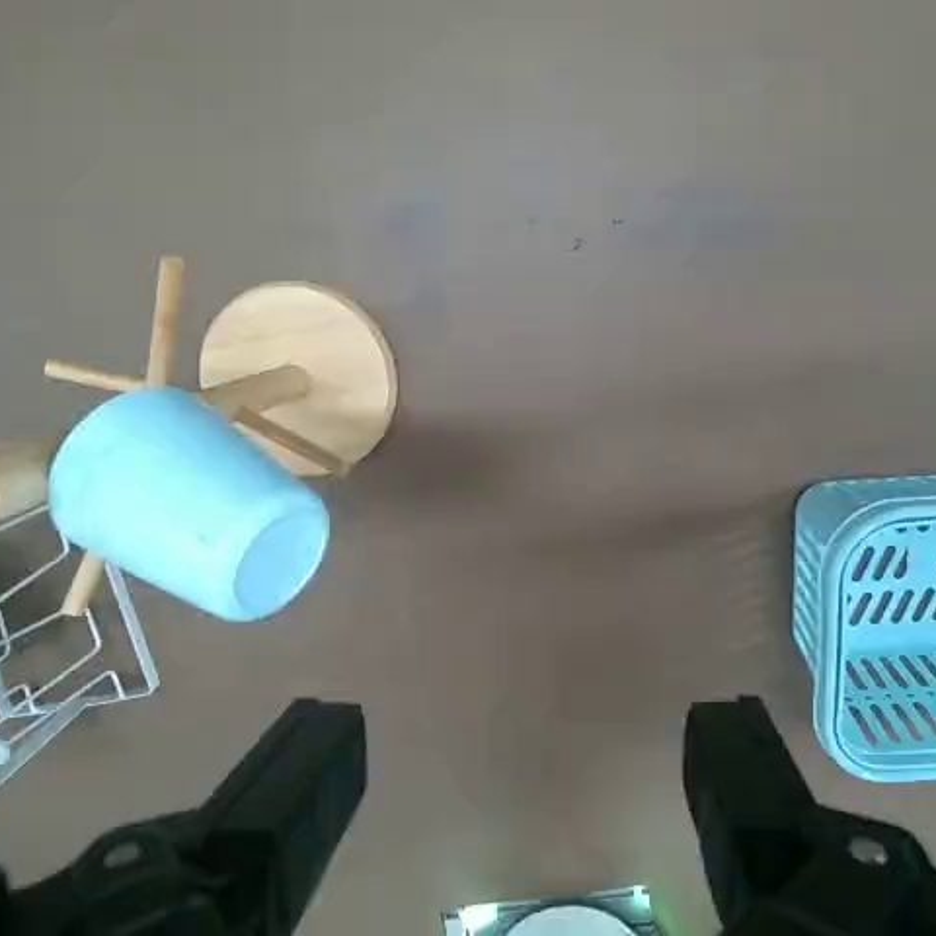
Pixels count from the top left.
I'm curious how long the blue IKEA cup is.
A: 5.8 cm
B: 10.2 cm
B
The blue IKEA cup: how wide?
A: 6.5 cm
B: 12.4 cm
A
